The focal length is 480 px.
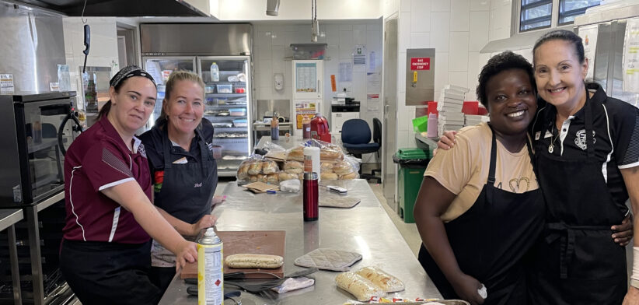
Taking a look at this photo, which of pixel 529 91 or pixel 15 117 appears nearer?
pixel 529 91

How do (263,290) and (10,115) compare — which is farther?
(10,115)

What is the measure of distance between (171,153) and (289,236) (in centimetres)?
74

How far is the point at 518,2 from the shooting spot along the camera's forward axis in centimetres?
482

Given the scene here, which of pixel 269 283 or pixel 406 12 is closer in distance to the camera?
pixel 269 283

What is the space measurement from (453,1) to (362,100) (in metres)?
3.39

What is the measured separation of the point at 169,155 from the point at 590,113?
6.06 feet

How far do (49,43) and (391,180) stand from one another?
434 cm

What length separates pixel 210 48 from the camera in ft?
25.5

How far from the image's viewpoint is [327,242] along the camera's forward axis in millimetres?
2113

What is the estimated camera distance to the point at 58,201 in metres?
3.38

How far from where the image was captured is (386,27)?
21.8 ft

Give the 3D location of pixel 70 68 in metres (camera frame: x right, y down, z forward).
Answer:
(-2.33, -0.78, 4.49)

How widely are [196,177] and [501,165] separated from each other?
1451 millimetres

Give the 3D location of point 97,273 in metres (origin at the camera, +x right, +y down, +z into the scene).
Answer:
(-0.91, 0.50, 1.96)

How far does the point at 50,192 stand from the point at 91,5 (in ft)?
4.87

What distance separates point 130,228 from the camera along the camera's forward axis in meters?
2.02

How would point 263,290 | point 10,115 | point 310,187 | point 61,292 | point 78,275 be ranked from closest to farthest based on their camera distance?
point 263,290 → point 78,275 → point 310,187 → point 10,115 → point 61,292

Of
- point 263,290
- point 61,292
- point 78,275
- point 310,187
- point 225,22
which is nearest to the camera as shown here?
point 263,290

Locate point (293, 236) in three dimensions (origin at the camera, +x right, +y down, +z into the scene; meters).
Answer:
(-0.12, 0.38, 2.20)

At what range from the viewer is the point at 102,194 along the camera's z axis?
1.93m

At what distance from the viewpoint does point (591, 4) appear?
12.7 ft

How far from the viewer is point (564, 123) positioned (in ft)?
5.81
